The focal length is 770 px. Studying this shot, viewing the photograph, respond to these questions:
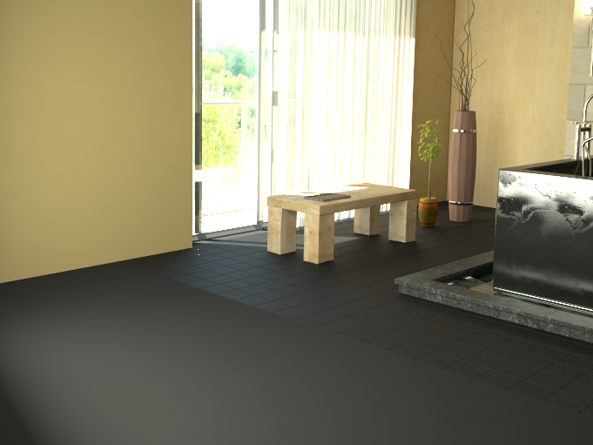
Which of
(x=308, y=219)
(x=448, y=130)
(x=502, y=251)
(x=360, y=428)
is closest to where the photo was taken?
(x=360, y=428)

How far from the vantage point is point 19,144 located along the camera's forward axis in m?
4.59

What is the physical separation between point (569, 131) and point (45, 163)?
4.33 meters

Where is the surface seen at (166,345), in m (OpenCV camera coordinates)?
(-0.61, 0.57, 3.67)

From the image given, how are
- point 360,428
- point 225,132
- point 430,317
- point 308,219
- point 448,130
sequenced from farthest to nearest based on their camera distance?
point 448,130 → point 225,132 → point 308,219 → point 430,317 → point 360,428

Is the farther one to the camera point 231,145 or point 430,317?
point 231,145

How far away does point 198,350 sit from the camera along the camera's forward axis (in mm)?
3610

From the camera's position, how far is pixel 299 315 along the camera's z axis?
414 cm

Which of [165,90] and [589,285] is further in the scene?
[165,90]

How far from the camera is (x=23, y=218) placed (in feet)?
15.3

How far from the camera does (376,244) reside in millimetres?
5876

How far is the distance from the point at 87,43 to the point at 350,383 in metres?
2.82

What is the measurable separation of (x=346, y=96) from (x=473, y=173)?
1.32 metres

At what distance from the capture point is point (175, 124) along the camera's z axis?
538 cm

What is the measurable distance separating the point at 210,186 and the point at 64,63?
1.59m

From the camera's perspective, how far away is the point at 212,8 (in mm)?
5657

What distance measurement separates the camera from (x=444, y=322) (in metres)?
4.07

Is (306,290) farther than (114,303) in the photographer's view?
Yes

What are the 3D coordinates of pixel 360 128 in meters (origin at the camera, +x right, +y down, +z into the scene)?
(0.56, -0.83, 6.74)

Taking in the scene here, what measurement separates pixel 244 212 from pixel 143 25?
69.9 inches

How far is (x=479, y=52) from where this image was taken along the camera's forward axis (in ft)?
24.5

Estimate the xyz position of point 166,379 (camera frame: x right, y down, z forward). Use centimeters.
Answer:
(-54, 65, 327)

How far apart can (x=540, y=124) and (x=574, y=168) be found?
2278 mm
